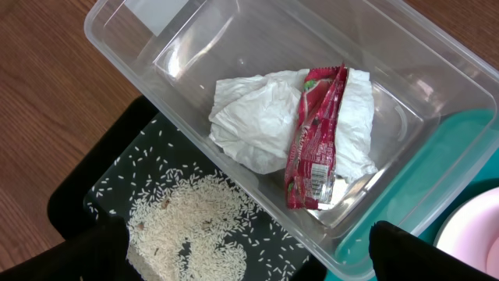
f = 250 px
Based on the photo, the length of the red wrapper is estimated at 127 millimetres.
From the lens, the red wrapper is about 237 millimetres away.
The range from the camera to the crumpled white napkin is 236 millimetres.
